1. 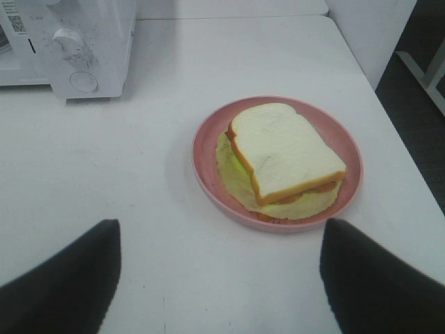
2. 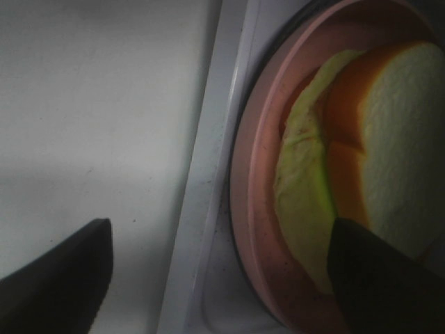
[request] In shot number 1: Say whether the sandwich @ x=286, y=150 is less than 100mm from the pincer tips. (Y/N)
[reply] N.
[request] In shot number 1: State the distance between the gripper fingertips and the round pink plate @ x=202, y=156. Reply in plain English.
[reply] The round pink plate @ x=202, y=156 lies roughly 330mm from the fingertips.
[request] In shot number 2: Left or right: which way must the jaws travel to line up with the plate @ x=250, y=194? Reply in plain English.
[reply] To line up with the plate @ x=250, y=194, the gripper must shift right.
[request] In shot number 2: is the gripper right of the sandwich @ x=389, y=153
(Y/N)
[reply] N.
